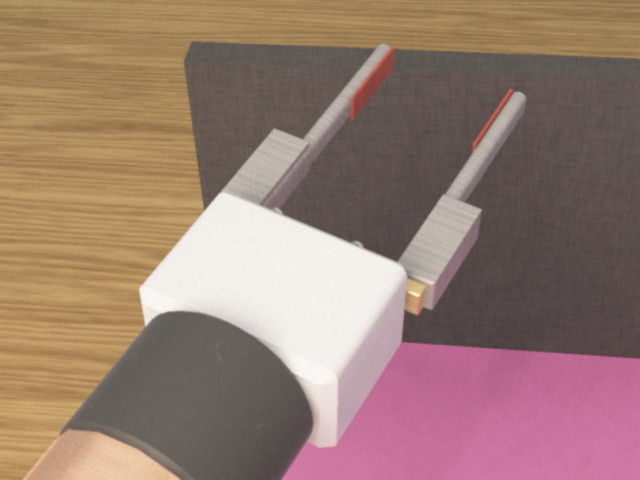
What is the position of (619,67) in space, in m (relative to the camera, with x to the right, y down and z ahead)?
(0.155, -0.089, 0.640)

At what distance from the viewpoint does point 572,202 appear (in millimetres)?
689

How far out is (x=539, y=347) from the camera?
30.20 inches

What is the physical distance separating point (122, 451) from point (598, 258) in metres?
0.408

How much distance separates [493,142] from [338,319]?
0.410 feet

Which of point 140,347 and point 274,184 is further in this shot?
point 274,184

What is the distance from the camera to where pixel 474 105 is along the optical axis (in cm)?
65.6

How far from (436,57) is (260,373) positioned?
30.2 cm

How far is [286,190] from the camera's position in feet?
1.623

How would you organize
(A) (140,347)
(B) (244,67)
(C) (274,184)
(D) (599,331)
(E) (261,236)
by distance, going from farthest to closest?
1. (D) (599,331)
2. (B) (244,67)
3. (C) (274,184)
4. (E) (261,236)
5. (A) (140,347)

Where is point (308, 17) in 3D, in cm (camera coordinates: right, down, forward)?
(-2.1, -41.1, 228.3)

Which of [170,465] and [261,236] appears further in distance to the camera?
[261,236]

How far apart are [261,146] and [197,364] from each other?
0.130 m

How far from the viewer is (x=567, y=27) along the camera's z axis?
7.275ft

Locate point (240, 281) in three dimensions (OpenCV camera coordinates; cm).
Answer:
(-2.8, 1.5, 43.2)

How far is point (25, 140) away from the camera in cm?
202.9

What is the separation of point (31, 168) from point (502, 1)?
36.38 inches

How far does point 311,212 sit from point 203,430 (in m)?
0.347

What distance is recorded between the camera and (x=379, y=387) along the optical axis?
0.753 metres

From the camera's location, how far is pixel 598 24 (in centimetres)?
222.1

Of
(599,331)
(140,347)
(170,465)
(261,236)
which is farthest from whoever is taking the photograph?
(599,331)

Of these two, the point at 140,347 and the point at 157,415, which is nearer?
the point at 157,415

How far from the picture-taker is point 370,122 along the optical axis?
0.672 meters
